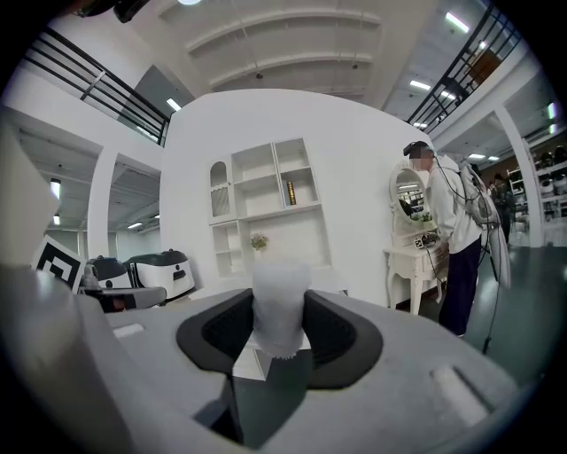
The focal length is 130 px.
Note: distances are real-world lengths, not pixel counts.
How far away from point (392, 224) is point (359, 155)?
0.810m

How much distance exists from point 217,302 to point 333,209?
4.258 feet

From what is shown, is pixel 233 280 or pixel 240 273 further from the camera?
pixel 240 273

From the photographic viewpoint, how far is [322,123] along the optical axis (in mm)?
1296

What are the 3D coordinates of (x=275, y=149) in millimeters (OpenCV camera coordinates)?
(-61, -669, 1088)

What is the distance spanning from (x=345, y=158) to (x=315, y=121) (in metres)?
0.580

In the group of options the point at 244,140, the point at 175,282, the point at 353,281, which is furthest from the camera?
the point at 244,140

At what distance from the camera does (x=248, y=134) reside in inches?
54.65

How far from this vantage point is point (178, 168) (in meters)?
1.516

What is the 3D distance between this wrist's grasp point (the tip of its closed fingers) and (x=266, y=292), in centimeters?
1.3

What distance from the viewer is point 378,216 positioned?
1190 mm

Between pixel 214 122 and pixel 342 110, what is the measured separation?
168.4 cm

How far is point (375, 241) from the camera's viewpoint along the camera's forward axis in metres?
1.184

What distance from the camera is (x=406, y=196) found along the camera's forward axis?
1.180 meters

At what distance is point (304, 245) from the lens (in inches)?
49.50

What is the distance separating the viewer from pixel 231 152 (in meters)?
1.132

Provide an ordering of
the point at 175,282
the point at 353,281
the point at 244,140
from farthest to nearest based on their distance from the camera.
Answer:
the point at 244,140 → the point at 353,281 → the point at 175,282

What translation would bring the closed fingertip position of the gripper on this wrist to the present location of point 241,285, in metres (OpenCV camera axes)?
(-0.291, 0.389, 0.809)

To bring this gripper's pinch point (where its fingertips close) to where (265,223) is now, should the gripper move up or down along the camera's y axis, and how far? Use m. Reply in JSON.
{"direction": "up", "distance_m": 0.070}

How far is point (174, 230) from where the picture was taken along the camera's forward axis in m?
1.471

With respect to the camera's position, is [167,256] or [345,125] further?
[345,125]

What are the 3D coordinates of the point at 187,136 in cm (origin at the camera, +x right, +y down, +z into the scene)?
(-140.6, -133.1, 153.4)

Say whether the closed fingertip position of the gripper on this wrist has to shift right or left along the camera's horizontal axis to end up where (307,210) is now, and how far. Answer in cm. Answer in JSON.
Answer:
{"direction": "right", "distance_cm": 24.8}

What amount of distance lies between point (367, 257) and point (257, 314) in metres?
1.410

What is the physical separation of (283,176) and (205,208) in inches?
37.51

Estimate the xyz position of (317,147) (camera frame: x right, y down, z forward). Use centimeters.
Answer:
(37.7, -82.8, 128.6)

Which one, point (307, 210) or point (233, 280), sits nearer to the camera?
point (233, 280)
